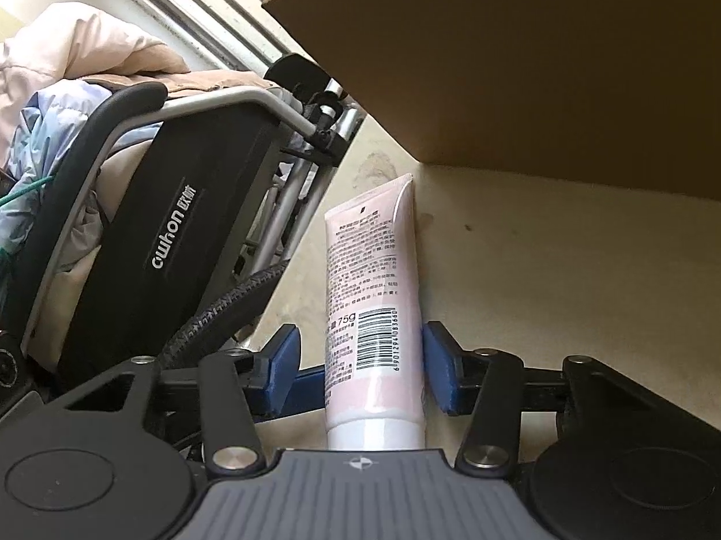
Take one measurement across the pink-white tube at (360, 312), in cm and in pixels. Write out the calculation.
Real span ≈ 3.0 cm
Endpoints: (327, 314), (419, 311)
Span in pixels = sqrt((419 - 327)^2 + (314 - 311)^2) = 92 px
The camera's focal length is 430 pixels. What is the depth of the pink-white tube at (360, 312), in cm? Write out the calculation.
Depth = focal length * real span / span in pixels = 430 * 3.0 / 92 = 14.0 cm
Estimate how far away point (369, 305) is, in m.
0.135
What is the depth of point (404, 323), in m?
0.131
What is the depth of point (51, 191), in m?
0.283
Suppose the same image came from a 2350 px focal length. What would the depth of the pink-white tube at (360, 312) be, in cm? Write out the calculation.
Depth = focal length * real span / span in pixels = 2350 * 3.0 / 92 = 76.6 cm
